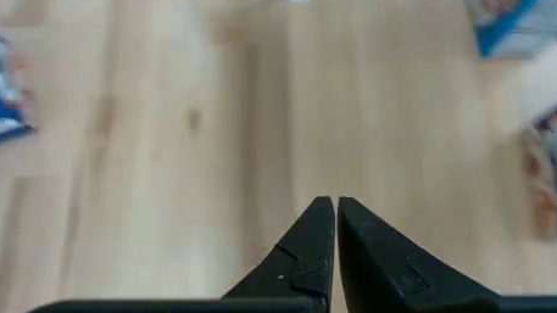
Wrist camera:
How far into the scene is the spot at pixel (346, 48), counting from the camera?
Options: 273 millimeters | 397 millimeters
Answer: 273 millimeters
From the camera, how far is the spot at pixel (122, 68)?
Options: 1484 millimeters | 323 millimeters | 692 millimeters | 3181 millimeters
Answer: 323 millimeters
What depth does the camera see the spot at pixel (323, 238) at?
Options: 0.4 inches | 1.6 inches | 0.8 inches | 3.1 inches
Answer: 3.1 inches
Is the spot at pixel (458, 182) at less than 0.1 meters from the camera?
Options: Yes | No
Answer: No
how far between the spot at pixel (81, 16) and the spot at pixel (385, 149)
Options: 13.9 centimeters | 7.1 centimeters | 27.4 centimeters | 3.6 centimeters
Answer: 27.4 centimeters
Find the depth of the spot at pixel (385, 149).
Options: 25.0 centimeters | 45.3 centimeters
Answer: 25.0 centimeters
